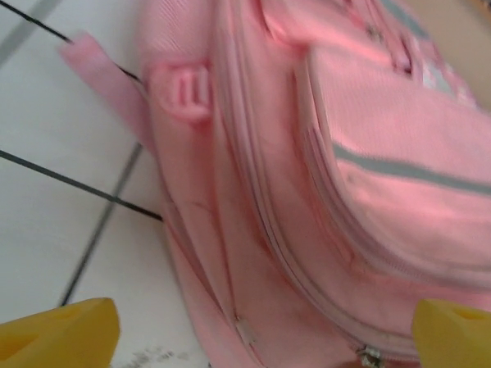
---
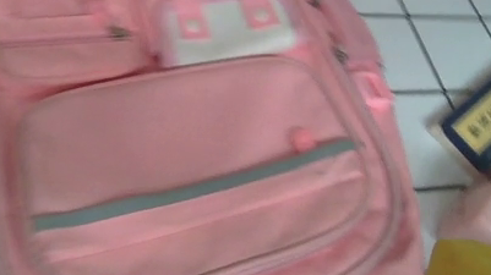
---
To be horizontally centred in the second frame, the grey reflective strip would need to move right.
